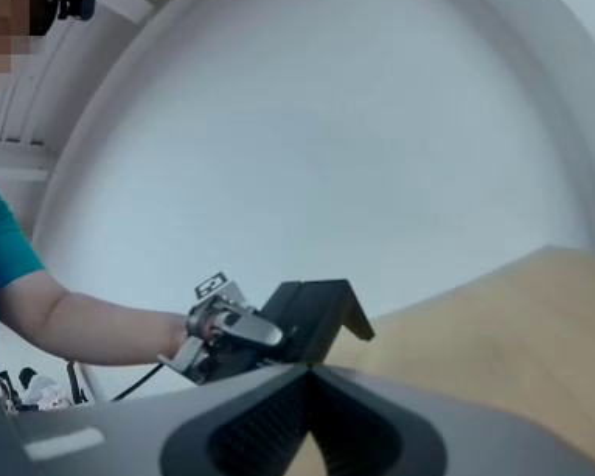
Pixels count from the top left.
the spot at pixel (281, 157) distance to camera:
75.1 cm.
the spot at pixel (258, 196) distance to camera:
78.7 cm.
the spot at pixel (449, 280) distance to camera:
58.9 cm.
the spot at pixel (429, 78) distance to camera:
58.6 cm.
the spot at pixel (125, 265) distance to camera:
111.8 cm.
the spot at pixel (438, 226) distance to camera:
59.3 cm.
